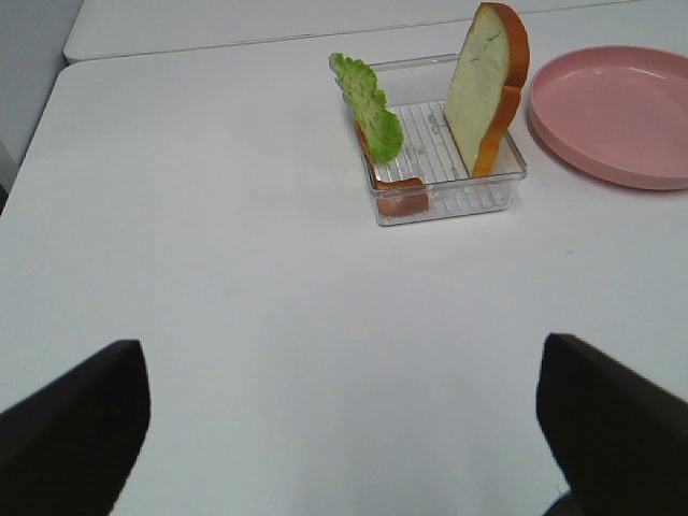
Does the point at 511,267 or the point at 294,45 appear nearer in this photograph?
the point at 511,267

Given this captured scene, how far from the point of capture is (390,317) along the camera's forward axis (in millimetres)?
412

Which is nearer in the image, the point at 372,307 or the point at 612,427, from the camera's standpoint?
the point at 612,427

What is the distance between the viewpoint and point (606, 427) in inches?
3.74

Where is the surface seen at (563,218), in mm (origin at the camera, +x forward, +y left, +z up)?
(472, -196, 14)

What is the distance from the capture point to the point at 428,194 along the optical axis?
0.448 metres

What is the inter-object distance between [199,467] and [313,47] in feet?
1.671

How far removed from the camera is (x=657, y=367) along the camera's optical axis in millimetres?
377

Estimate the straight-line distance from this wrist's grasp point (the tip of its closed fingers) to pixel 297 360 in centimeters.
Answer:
27.9

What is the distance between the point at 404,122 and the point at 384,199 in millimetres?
152

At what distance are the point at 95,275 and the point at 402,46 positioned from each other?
0.448 m

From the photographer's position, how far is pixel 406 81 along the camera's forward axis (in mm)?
571

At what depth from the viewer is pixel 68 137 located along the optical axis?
573 mm

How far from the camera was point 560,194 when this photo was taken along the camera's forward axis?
49.1 centimetres

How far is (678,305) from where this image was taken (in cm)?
41.0

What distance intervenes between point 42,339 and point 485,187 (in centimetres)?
37.5

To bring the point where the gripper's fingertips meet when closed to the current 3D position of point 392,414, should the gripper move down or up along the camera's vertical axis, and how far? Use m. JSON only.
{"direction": "down", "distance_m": 0.091}

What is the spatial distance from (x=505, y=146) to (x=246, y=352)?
28.8cm

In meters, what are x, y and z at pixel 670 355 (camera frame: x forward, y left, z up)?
(0.383, -0.234, -0.086)

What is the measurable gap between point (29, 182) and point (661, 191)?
0.601m

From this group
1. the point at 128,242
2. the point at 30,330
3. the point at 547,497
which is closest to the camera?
the point at 547,497

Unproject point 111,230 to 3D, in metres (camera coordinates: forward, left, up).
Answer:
(0.482, 0.208, 0.003)

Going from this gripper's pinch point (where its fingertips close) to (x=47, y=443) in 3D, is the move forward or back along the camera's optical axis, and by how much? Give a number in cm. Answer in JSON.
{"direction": "back", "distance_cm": 3.9}

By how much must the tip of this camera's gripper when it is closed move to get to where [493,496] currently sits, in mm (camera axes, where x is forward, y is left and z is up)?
(206, -93, -128)

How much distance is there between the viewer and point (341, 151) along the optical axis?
54.2cm

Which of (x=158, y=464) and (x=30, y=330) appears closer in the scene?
(x=158, y=464)

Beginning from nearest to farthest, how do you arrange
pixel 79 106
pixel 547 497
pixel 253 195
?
pixel 547 497 → pixel 253 195 → pixel 79 106
